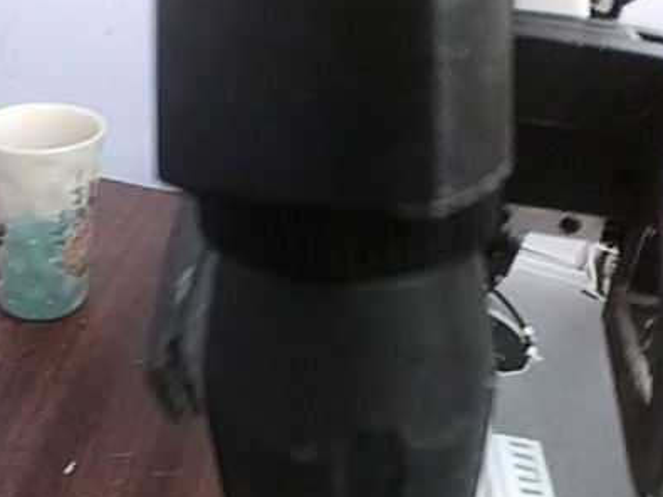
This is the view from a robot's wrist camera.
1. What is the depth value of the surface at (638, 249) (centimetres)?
The surface at (638, 249) sits about 11.2 cm away.
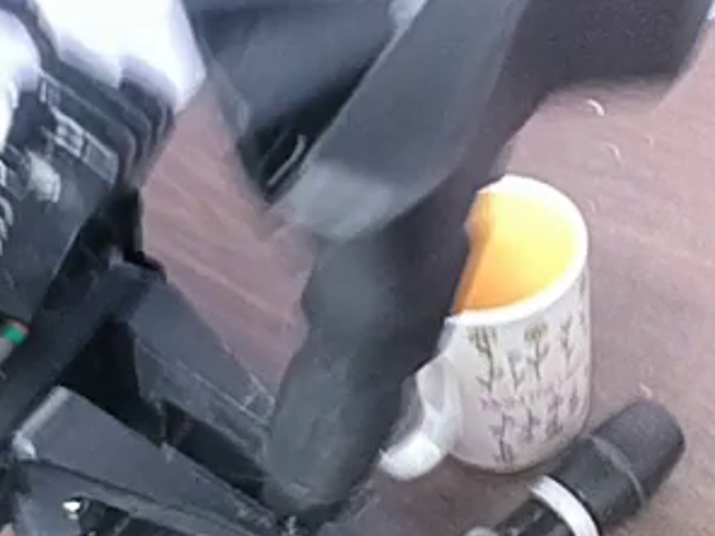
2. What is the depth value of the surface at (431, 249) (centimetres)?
The surface at (431, 249) sits about 11.2 cm away.
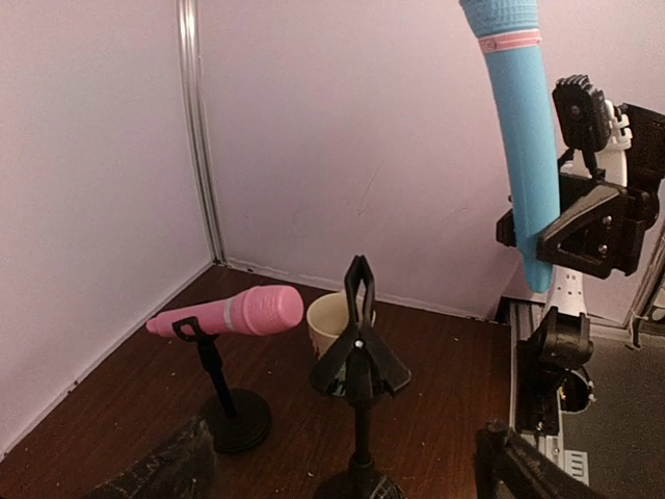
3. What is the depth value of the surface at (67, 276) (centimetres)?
The surface at (67, 276) sits about 49.1 cm away.
